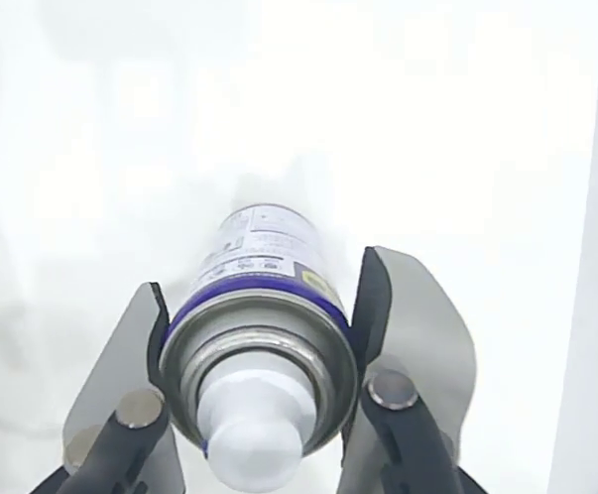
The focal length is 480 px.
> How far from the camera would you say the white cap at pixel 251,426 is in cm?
The scene depth at the white cap at pixel 251,426 is 7.6 centimeters.
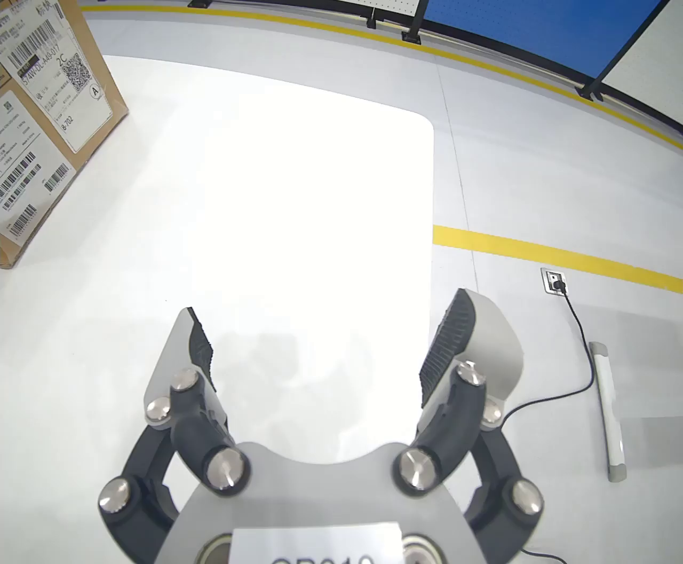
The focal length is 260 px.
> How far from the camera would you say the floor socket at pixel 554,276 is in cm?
The scene depth at the floor socket at pixel 554,276 is 106.0 centimeters.
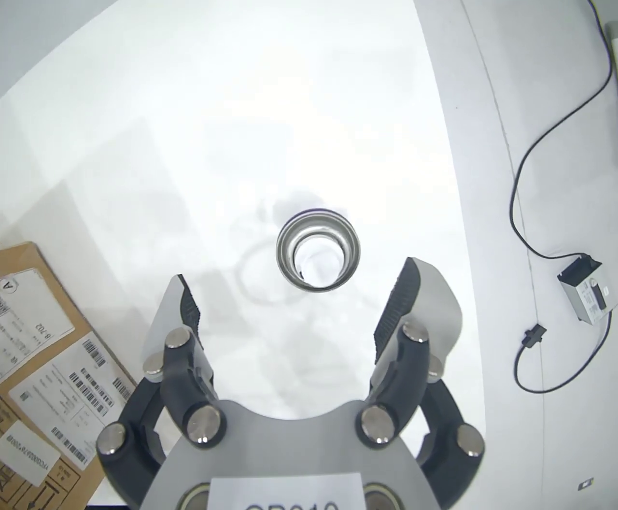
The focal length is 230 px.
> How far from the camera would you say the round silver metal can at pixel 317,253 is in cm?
The scene depth at the round silver metal can at pixel 317,253 is 21.4 centimeters.
